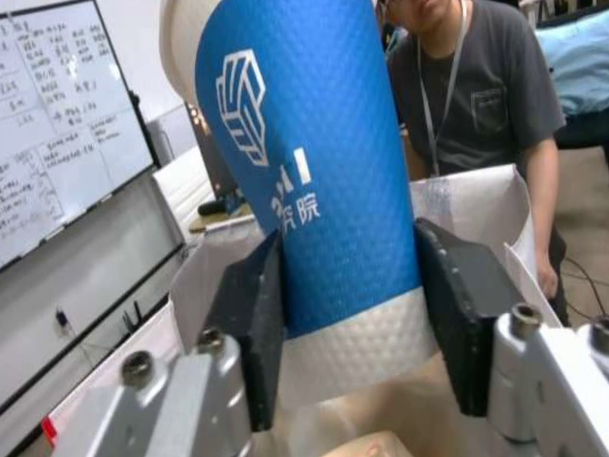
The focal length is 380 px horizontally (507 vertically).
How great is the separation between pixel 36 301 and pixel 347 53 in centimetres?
267.5

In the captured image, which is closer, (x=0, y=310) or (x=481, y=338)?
(x=481, y=338)

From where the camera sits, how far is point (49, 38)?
2.17 m

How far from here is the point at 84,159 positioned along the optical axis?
229.7 centimetres

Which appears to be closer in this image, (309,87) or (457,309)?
(457,309)

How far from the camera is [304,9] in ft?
0.36

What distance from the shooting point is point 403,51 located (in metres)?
1.13

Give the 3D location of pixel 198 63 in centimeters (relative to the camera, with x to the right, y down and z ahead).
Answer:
(-3.4, -4.0, 12.3)

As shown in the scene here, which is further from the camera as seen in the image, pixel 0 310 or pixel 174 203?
pixel 0 310

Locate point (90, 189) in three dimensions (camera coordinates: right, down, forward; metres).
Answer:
(-1.303, -0.177, 2.324)

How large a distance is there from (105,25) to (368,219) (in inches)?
112.09

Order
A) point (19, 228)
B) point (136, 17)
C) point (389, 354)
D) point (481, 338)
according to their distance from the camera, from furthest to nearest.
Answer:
point (136, 17), point (19, 228), point (389, 354), point (481, 338)

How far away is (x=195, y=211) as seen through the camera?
5.791ft

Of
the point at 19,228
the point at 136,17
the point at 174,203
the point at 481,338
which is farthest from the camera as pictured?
the point at 136,17

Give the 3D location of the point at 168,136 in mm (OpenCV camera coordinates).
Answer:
(-977, -496, 2721)

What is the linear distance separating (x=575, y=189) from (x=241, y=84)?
2.97 metres

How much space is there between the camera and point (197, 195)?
1.81 meters

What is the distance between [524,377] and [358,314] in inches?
1.72

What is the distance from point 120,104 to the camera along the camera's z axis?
8.209 ft

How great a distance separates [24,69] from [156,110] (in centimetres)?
81.0

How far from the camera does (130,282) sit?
2.73 m

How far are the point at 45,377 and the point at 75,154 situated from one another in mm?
1011

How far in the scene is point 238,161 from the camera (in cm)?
12.4
